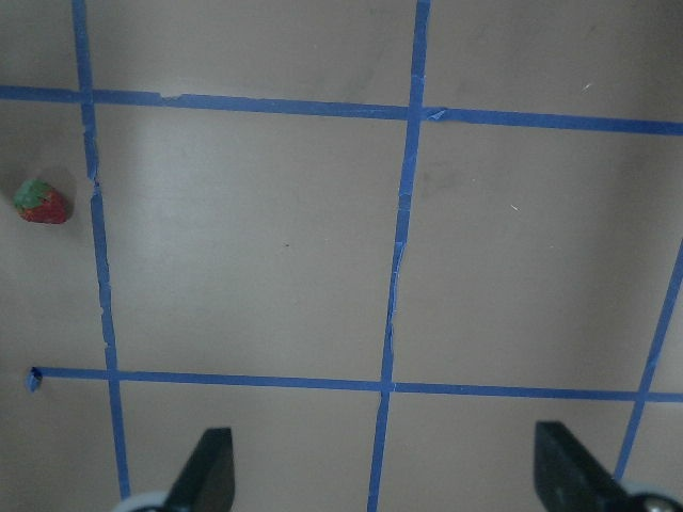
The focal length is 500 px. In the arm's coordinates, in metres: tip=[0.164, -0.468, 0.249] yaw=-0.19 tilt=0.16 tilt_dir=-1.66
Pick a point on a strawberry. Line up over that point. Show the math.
Strawberry: pixel (38, 203)
Where the gripper would land: (355, 249)
Offset right in the picture ≈ -0.230 m
Offset up in the picture ≈ 0.048 m
Picture right, in the arm's axes = (cos(yaw), sin(yaw)) = (cos(-0.19), sin(-0.19)) = (0.982, -0.189)
Picture up, in the arm's axes = (-sin(yaw), cos(yaw)) = (0.189, 0.982)
Move = offset right × picture right + offset up × picture up = -0.230 × (0.982, -0.189) + 0.048 × (0.189, 0.982) = (-0.217, 0.091) m
New position = tip + move = (0.164, -0.468) + (-0.217, 0.091) = (-0.053, -0.377) m
Distance to move = √((-0.217)² + 0.091²) = 0.235 m
Already lined up (within 0.02 m)? 0.235 ≥ 0.02, so no
